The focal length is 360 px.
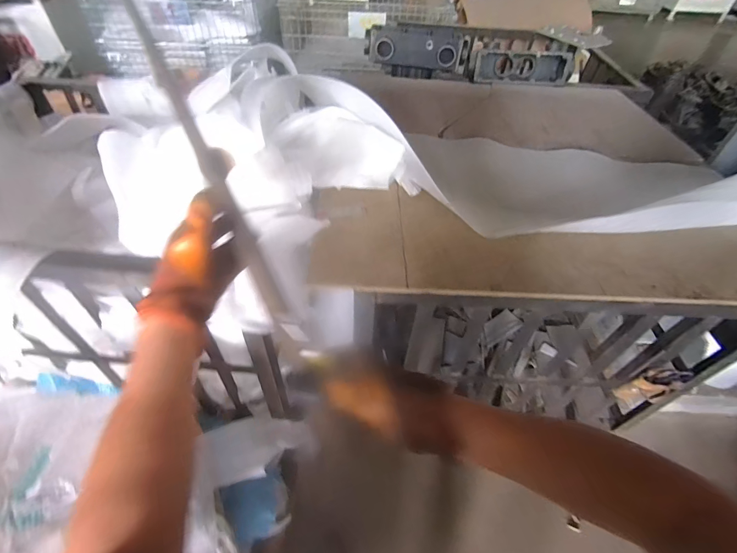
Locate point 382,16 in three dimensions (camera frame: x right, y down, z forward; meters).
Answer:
(0.090, -1.667, 2.315)

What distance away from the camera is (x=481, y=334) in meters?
1.499

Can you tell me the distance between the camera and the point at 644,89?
1.564 metres

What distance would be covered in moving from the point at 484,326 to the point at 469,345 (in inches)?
4.04

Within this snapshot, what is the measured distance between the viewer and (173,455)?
29.4cm

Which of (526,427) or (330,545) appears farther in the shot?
(330,545)

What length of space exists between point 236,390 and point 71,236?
639 millimetres

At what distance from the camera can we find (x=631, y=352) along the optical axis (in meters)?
1.538

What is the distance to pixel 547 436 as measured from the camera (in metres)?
0.281

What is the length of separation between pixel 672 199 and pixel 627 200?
0.102 m

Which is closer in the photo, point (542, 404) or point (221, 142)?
point (221, 142)

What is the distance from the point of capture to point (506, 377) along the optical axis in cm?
138.9

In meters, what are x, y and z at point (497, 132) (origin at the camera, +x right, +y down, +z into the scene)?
(0.444, -0.493, 1.235)

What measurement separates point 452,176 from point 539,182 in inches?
12.26

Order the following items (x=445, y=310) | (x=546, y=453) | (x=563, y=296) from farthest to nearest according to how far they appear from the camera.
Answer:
1. (x=445, y=310)
2. (x=563, y=296)
3. (x=546, y=453)

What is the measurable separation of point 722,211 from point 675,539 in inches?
41.29

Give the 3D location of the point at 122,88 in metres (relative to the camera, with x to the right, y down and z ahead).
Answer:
(-0.961, -0.735, 1.413)

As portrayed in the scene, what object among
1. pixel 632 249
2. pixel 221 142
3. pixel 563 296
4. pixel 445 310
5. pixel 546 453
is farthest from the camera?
pixel 445 310

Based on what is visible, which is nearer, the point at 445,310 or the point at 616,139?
the point at 616,139

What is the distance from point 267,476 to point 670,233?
120.0cm

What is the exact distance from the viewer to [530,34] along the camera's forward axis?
7.242 feet

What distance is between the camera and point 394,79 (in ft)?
4.363

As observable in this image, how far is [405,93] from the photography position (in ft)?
4.283
